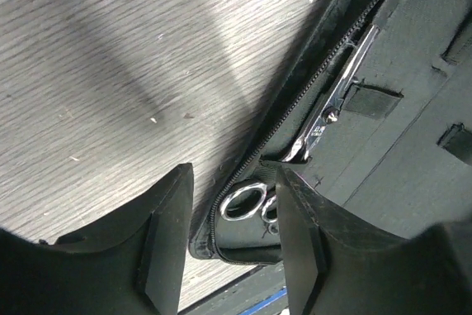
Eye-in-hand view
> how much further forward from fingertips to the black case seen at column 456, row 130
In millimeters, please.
70
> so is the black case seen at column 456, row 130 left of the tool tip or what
no
